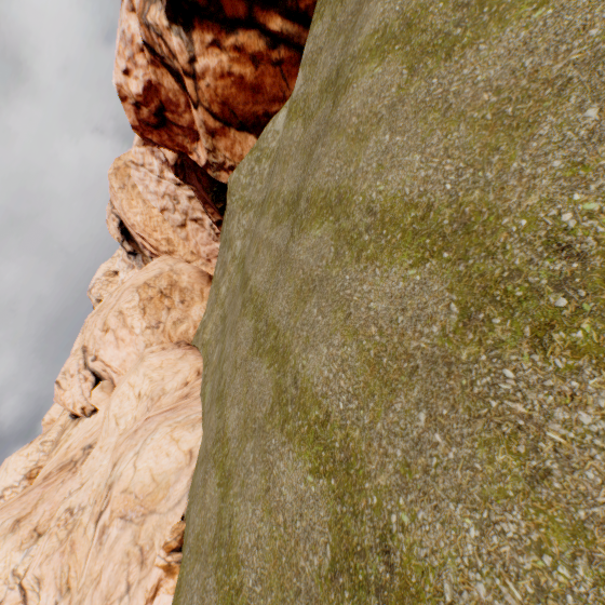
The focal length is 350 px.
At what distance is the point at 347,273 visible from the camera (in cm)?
561

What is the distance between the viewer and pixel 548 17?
12.5 ft

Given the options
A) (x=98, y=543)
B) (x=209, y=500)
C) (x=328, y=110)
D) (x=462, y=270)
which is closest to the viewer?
(x=462, y=270)

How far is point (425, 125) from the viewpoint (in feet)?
16.5

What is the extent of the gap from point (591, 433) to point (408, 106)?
511 cm

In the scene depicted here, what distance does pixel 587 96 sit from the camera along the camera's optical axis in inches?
124

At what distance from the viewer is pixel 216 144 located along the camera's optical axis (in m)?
24.2

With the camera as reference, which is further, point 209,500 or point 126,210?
point 126,210

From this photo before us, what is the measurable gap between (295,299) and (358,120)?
12.1ft

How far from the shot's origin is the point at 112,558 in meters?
11.3

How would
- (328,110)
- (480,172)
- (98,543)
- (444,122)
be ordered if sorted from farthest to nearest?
(98,543) → (328,110) → (444,122) → (480,172)

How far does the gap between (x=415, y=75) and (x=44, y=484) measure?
115ft

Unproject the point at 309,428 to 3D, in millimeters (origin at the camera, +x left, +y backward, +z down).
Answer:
(-95, -5079, 1863)

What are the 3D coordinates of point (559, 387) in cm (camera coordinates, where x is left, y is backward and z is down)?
(-182, -250, 61)

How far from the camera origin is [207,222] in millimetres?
59330

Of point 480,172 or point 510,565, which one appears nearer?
point 510,565

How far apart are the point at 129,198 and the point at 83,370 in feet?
137

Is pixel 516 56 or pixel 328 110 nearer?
pixel 516 56

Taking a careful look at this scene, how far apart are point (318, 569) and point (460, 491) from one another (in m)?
2.28

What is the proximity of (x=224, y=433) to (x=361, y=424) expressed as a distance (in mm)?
5742

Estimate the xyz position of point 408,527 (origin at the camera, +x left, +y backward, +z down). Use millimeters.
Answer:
(-947, -3082, 2018)

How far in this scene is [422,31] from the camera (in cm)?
575

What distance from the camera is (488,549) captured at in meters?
2.44
